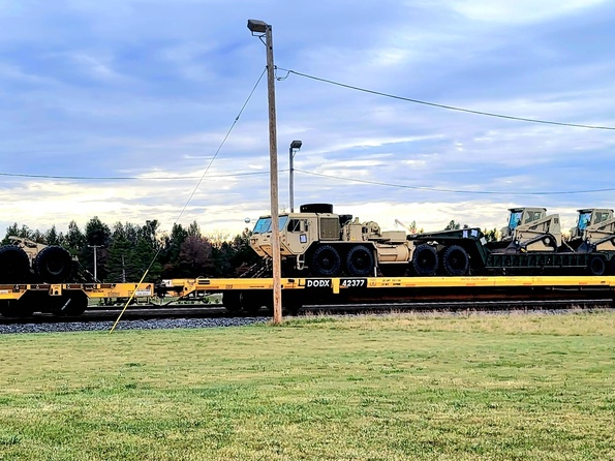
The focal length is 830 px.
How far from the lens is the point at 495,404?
25.3 feet

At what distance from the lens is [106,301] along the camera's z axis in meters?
31.3

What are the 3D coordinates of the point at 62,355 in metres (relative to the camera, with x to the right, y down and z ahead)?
(-3.84, 1.96, 12.75)

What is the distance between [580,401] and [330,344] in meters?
7.17

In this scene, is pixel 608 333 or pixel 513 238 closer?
pixel 608 333

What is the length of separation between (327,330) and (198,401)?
11.2 metres

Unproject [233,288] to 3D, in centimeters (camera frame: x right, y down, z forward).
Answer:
(-229, 180, 2542)

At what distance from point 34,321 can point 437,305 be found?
14626 millimetres

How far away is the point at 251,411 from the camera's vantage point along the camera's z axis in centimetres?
723

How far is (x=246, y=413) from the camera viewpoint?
7119mm

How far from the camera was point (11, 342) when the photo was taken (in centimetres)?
1516

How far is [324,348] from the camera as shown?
45.5 feet

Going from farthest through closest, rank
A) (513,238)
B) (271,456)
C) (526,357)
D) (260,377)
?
(513,238), (526,357), (260,377), (271,456)

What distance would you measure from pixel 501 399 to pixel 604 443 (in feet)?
6.41

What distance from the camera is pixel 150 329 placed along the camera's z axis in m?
19.1

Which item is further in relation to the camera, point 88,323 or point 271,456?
point 88,323

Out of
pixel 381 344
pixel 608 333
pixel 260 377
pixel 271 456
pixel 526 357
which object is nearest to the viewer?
pixel 271 456

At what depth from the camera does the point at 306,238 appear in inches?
1105

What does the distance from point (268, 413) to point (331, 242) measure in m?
21.4

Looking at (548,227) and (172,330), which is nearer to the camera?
(172,330)

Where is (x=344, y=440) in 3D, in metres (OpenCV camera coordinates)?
(0.27, 1.54, 6.11)

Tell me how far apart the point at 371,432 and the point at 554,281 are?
25910mm
